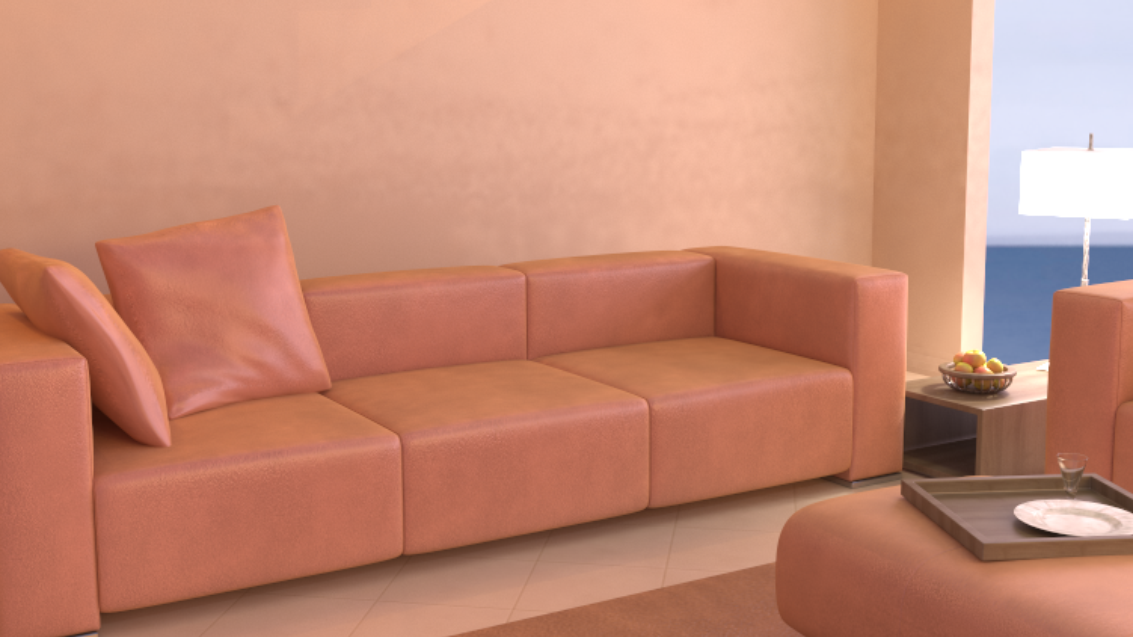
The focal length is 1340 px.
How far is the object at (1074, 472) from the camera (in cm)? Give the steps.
Edges: (1071, 453), (1071, 497)
Actual size ≈ 9.4 cm
Size in pixels = 497 − 453 = 44 px
Depth = focal length × actual size ÷ size in pixels = 1340 × 9.4 ÷ 44 = 286.3 cm
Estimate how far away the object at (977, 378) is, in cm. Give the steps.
Edges: (939, 367), (1015, 376)
Actual size ≈ 24.4 cm
Size in pixels = √((1015 − 939)² + (376 − 367)²) = 77 px
Depth = focal length × actual size ÷ size in pixels = 1340 × 24.4 ÷ 77 = 424.6 cm
